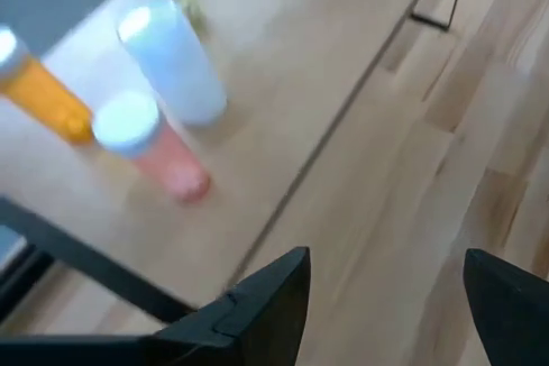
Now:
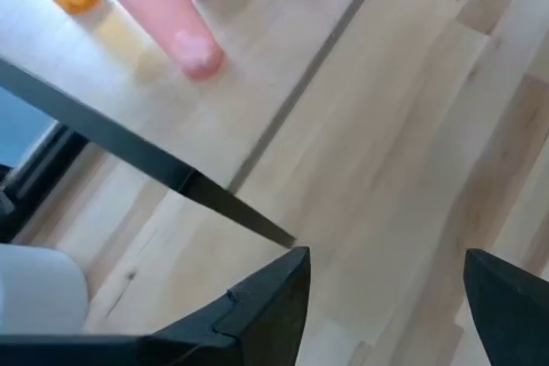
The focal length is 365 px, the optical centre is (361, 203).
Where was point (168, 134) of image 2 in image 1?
[155, 257]
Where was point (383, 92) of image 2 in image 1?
[358, 187]
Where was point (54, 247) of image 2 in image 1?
hidden
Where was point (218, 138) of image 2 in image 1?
[203, 260]
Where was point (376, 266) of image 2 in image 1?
[357, 361]
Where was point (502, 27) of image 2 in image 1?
[463, 126]
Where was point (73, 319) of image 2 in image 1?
out of view
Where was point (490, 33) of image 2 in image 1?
[453, 131]
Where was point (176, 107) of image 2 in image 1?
[164, 230]
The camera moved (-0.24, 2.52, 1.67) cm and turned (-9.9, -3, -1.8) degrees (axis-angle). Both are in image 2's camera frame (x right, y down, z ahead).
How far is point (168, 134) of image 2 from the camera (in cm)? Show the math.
Same point in image 1: (155, 257)
Lens distortion: small
With the camera's turn undone = (155, 257) rotated by (9.9, 3, 1.8) degrees = (181, 187)
Disparity in y = 187 - 134 = 53 px
Pixels from centre = 187 - 203 = -16 px
Depth = (focal length * move down - pixels from centre * move ahead) / disparity = (365 * 2.52 - (-16) * 1.67) / 53 = (919.8 - (-26.72)) / 53 = 946.52 / 53 = 17.9 cm
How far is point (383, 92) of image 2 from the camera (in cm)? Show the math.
Same point in image 1: (358, 187)
Lens distortion: small
With the camera's turn undone = (358, 187) rotated by (9.9, 3, 1.8) degrees = (379, 123)
Disparity in y = 123 - 92 = 31 px
Pixels from centre = 123 - 203 = -80 px
Depth = (focal length * move down - pixels from centre * move ahead) / disparity = (365 * 2.52 - (-80) * 1.67) / 31 = (919.8 - (-133.6)) / 31 = 1053.4 / 31 = 34.0 cm
